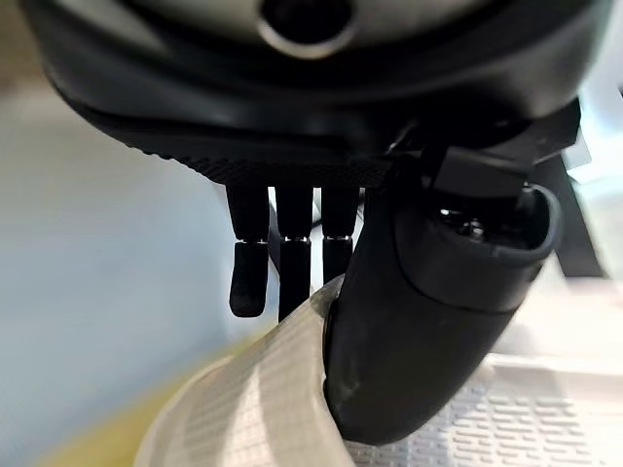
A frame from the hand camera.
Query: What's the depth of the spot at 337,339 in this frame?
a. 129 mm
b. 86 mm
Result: b.
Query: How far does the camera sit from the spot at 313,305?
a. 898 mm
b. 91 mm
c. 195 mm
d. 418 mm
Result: b.
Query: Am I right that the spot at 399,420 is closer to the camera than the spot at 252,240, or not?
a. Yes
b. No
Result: a.
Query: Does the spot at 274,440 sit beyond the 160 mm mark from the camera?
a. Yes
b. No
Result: b.
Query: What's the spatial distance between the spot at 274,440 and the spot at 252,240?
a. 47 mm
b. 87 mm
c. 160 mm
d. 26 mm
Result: b.
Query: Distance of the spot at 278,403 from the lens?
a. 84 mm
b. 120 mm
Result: a.
